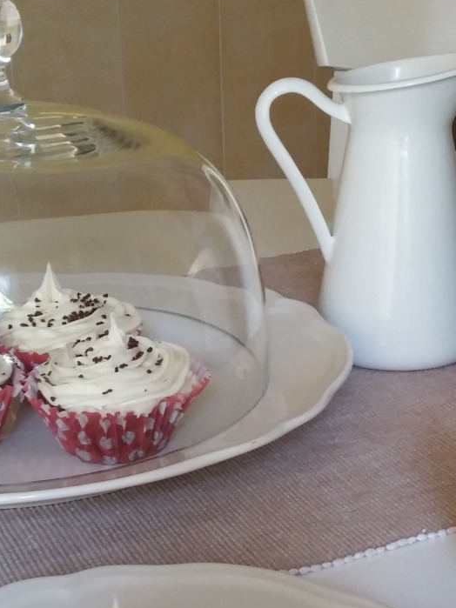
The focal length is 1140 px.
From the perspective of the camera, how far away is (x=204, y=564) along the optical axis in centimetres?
52

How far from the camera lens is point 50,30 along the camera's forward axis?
2.18 metres

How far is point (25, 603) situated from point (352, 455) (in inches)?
9.5

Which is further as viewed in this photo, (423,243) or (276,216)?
(276,216)

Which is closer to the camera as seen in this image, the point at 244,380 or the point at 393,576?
the point at 393,576

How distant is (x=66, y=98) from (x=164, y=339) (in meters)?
1.50

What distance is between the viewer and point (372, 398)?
744 millimetres

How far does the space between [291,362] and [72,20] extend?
1566mm

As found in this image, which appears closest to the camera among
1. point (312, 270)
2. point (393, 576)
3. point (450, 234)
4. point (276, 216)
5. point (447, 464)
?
point (393, 576)

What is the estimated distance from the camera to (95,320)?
0.77m

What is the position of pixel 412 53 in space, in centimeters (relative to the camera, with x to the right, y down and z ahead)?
(23, -30, 141)

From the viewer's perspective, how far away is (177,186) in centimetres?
88

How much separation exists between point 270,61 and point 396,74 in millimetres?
1636

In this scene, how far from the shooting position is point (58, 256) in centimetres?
92

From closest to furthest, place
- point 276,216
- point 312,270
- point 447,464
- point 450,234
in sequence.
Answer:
point 447,464
point 450,234
point 312,270
point 276,216

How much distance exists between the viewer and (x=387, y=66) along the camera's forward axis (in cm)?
77

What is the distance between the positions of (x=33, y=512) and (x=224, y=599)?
0.16m

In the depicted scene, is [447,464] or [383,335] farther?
[383,335]

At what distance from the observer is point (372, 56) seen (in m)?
1.44

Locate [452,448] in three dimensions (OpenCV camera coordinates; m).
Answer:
(0.13, 0.09, 0.67)

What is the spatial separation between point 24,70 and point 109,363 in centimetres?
162

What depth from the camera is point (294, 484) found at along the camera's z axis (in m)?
0.64

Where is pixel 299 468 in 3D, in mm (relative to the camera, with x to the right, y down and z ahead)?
(41, 95, 656)
